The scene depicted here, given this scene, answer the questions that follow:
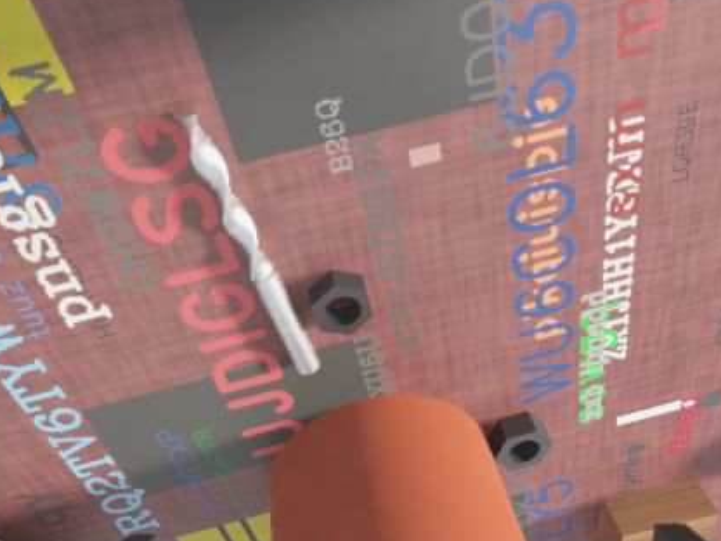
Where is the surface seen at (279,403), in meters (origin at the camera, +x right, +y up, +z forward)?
(-0.026, -0.043, 0.210)

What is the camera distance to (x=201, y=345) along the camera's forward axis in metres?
0.19

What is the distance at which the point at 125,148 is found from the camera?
0.513 feet

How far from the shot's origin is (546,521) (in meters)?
0.28

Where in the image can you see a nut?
[345,314]

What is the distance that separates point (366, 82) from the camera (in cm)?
15.6

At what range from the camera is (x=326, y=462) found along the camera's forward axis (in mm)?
200

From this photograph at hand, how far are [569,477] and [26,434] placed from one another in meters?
0.20

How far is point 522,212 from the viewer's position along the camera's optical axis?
18.3cm

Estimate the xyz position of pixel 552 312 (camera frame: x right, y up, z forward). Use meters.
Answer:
(0.062, -0.014, 0.206)

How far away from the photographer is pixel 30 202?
0.526ft

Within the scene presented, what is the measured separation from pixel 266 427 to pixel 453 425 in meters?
0.06

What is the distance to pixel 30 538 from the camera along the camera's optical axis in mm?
228

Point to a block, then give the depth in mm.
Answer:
(638, 517), 262 mm
